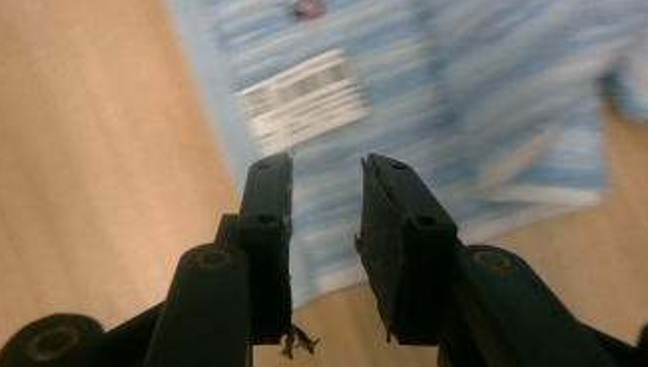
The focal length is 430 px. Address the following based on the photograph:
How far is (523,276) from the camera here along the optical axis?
0.069 metres

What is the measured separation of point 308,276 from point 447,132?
7.4 centimetres

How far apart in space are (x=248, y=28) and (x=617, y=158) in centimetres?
14.6

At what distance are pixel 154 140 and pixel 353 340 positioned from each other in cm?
10.5

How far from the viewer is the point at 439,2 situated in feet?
0.535

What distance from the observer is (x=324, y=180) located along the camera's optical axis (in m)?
0.162

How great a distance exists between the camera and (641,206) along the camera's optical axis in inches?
6.80

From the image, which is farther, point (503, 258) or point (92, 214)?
point (92, 214)

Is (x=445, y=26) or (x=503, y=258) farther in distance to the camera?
(x=445, y=26)

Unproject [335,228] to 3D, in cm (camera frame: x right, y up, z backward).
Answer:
(0.4, -1.7, -16.3)

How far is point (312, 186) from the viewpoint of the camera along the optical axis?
0.530 ft

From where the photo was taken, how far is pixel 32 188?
6.02 inches

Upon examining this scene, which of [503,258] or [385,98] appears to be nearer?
[503,258]

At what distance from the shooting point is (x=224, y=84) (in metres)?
0.157

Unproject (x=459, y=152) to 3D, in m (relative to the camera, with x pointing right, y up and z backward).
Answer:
(0.050, 0.012, -0.166)

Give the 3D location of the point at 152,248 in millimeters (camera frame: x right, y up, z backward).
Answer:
(-64, -24, -157)

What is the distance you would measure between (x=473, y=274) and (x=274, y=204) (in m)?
0.036

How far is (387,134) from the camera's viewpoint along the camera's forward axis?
0.536 ft

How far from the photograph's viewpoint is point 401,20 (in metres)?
0.162

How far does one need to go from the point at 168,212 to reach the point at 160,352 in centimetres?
11.4
